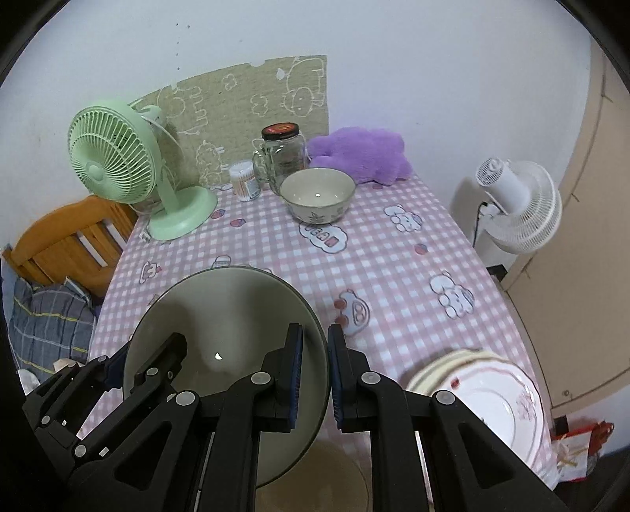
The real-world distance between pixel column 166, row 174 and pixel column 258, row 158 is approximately 192mm.
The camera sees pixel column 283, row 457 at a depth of 81mm.
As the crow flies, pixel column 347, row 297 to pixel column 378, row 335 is 69mm.
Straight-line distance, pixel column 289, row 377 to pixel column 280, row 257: 310mm.
